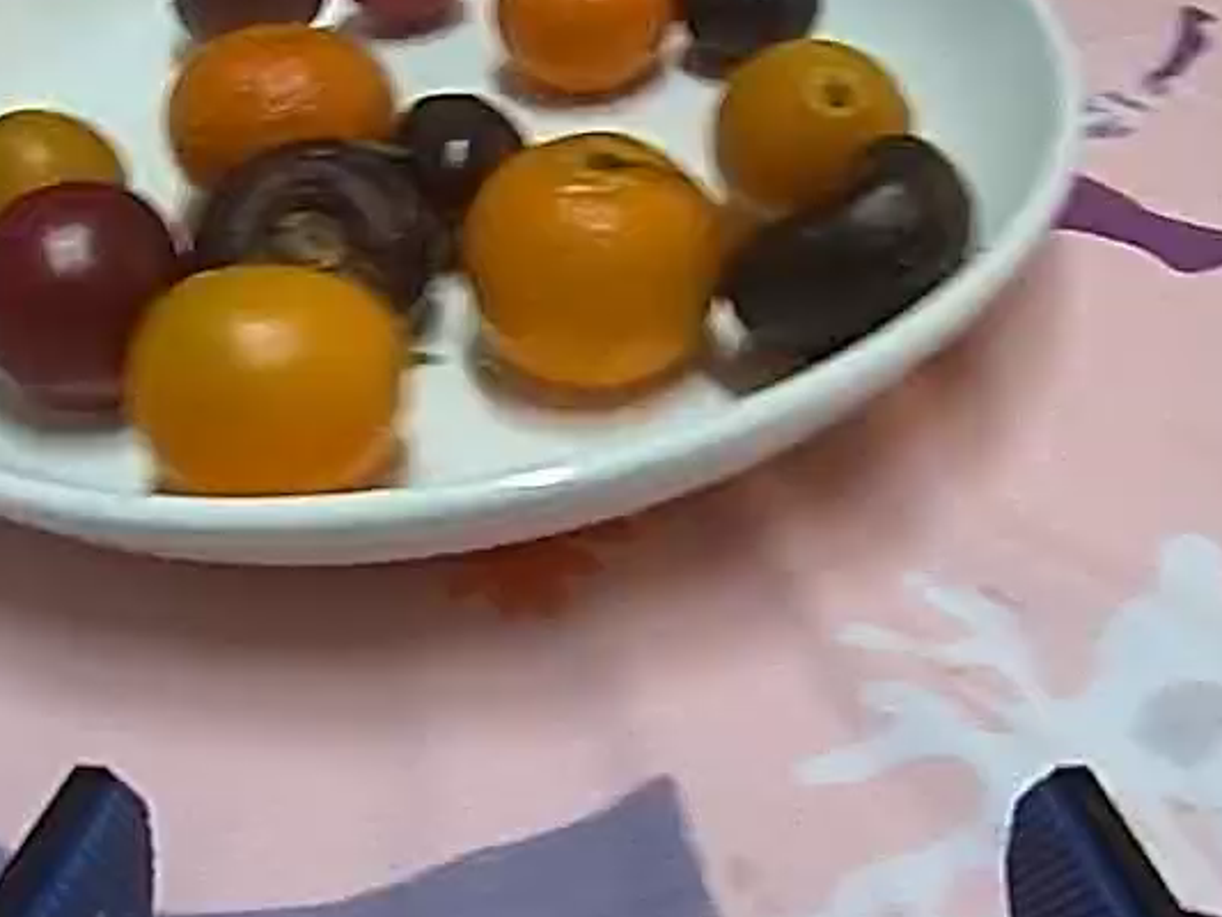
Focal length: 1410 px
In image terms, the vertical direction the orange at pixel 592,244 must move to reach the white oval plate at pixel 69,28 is up.
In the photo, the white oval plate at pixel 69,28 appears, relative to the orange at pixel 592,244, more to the left.
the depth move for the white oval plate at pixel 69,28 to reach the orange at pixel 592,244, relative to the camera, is closer
